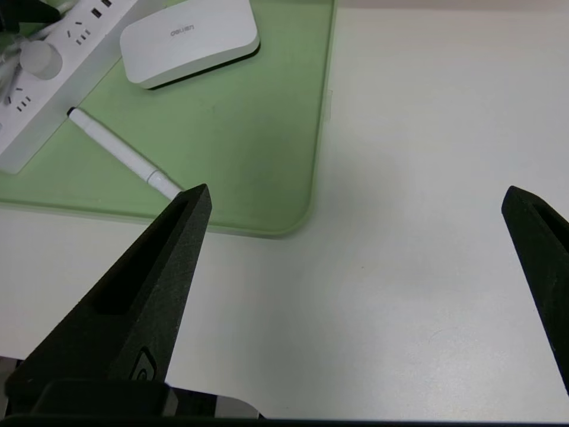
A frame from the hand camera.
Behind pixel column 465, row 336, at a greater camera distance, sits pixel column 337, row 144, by 4.8 centimeters.
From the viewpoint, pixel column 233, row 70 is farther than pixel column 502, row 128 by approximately 6.3 centimeters.
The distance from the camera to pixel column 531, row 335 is 28.7 centimeters.
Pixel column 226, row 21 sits 35.5 centimeters from the camera.
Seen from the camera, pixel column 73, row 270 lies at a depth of 38.6 centimeters.
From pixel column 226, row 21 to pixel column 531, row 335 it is 37.5 centimeters.
